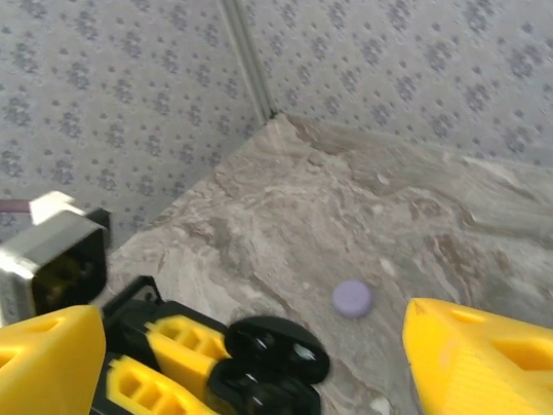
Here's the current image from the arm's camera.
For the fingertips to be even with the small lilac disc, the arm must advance 0.32 metres.
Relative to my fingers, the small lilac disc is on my right.
